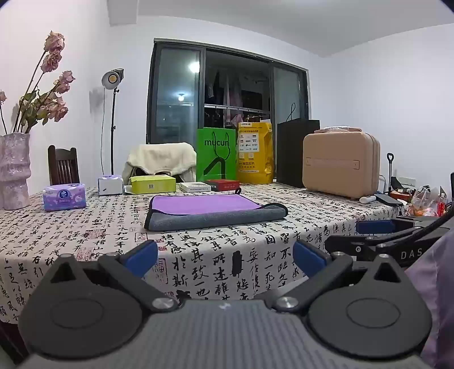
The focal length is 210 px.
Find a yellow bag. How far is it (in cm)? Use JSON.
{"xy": [255, 153], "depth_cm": 103.1}
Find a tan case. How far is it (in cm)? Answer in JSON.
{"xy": [340, 166], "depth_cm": 67.6}
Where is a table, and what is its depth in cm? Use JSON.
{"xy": [85, 244], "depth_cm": 28.5}
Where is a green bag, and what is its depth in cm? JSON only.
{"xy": [217, 159], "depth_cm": 98.3}
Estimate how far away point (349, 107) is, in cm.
273.1
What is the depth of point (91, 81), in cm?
152.2
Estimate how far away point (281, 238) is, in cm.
35.8
